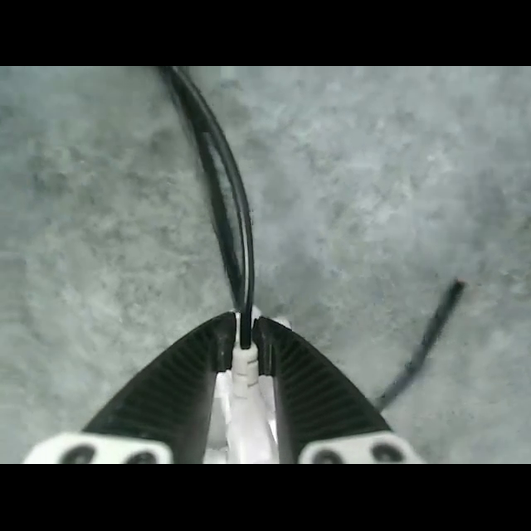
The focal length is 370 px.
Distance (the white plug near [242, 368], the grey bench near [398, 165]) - 8 centimetres
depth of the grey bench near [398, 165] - 10 centimetres
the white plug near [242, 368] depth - 12 centimetres
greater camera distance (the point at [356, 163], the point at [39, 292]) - the point at [39, 292]
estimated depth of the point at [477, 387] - 14 centimetres
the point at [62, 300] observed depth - 13 centimetres
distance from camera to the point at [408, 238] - 11 centimetres
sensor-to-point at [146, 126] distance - 10 centimetres
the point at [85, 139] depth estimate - 11 centimetres
